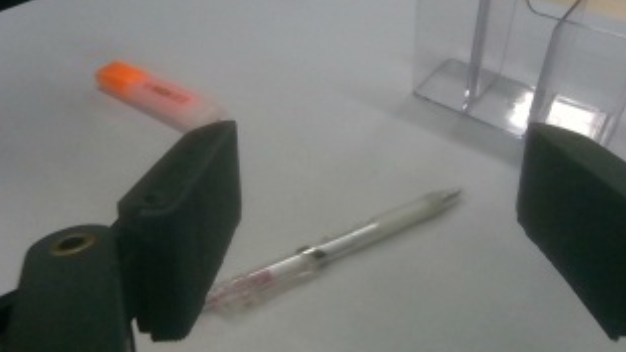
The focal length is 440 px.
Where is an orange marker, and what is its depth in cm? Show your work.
Position in the image: (184, 109)
Edges: (149, 114), (165, 82)
Apparent span = √((165 - 149)² + (114 - 82)²) = 36 px
Real span ≈ 2.6 cm
Depth = focal length · real span / apparent span = 440 · 2.6 / 36 = 31.8 cm
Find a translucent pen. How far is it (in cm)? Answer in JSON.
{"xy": [240, 292], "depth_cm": 21.0}
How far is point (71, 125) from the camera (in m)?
0.31
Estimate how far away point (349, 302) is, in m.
0.20
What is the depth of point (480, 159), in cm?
26.8
